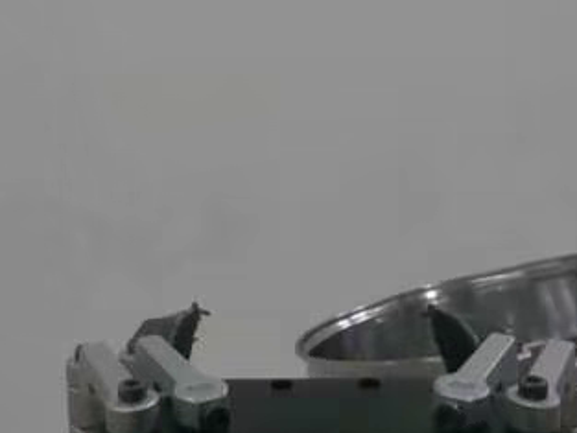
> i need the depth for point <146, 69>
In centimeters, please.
67.5 centimeters.
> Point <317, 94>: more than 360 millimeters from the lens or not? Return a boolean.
True
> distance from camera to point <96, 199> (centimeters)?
66.2 centimeters.
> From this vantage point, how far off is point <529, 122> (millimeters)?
801 millimeters.
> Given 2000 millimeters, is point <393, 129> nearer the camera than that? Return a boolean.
True
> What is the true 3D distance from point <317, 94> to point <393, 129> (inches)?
4.1 inches.
